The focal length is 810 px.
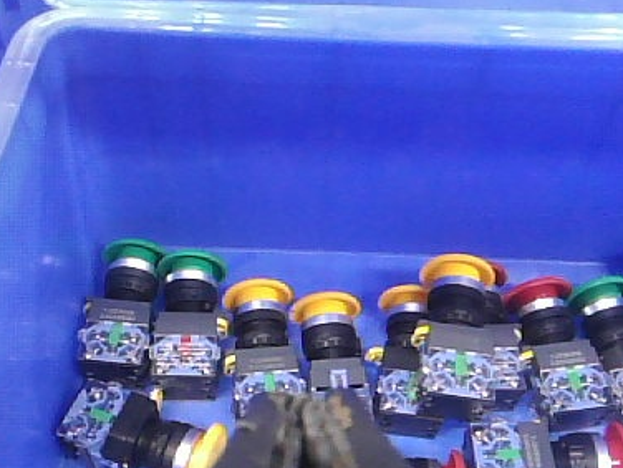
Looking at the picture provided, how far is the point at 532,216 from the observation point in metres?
0.461

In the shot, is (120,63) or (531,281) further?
(531,281)

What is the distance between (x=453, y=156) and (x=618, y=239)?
0.403ft

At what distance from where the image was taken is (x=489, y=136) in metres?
0.416

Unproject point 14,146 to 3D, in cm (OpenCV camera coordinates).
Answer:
(-11.9, -3.5, 32.7)

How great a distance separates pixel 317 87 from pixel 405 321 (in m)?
0.131

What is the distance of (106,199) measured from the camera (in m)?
0.440

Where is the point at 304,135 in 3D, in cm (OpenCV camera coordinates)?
(-0.4, -5.0, 41.5)

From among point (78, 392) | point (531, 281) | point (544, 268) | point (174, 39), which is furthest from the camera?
point (544, 268)

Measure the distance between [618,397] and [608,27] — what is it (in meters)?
0.180

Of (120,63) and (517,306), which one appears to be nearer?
(120,63)

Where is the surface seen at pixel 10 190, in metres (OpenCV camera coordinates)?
(-0.121, -0.018, 0.326)

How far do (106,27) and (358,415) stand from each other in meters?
0.304

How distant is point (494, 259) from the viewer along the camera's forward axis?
48.9 centimetres

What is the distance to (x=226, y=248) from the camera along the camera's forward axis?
1.580ft

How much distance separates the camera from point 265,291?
432mm

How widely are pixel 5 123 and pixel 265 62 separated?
0.396 feet

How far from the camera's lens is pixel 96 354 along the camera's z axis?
40.6cm

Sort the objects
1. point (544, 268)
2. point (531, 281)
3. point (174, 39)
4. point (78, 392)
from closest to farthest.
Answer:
point (174, 39) < point (78, 392) < point (531, 281) < point (544, 268)

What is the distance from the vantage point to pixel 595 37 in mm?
380

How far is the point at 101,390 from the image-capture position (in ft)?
1.292

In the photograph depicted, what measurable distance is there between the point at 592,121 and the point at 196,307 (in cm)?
22.2

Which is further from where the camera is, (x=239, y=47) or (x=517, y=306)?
(x=517, y=306)
